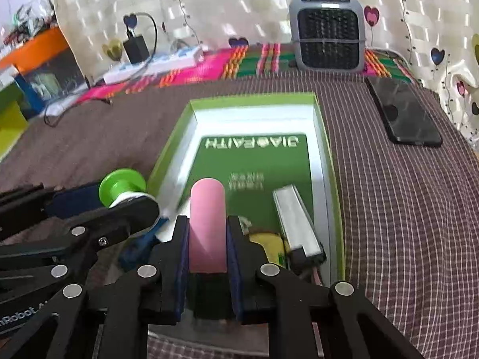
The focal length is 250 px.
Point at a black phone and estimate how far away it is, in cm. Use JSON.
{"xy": [403, 117], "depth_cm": 22.0}
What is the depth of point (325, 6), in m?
0.265
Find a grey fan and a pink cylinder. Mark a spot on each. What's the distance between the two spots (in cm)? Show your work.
Grey fan: at (325, 34), depth ≈ 29.5 cm
Pink cylinder: at (207, 213), depth ≈ 11.6 cm
Gap in the image plane ≈ 27.8 cm
Depth gap = 29.5 - 11.6 = 17.9 cm
Total distance = √(gap in the image plane² + depth gap²) = √(27.8² + 17.9²) = 33.1 cm
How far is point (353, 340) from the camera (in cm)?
4.2
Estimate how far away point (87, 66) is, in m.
0.619
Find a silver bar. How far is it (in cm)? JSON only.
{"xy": [295, 217], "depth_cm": 15.8}
